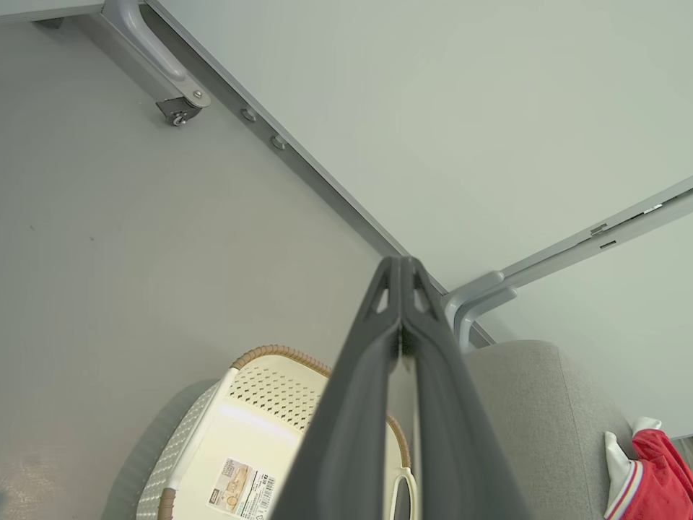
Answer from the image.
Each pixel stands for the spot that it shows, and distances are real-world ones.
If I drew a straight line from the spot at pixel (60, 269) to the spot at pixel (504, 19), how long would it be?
I'd say 74.4 cm.
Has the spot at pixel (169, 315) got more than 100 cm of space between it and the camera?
No
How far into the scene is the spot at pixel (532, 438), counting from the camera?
53.3 cm from the camera.
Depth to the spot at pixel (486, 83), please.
It's about 61.1 cm away.
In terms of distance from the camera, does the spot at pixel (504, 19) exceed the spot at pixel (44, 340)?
Yes
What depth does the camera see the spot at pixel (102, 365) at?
Its depth is about 46.5 cm.
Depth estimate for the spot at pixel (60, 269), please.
I'd say 47.9 cm.
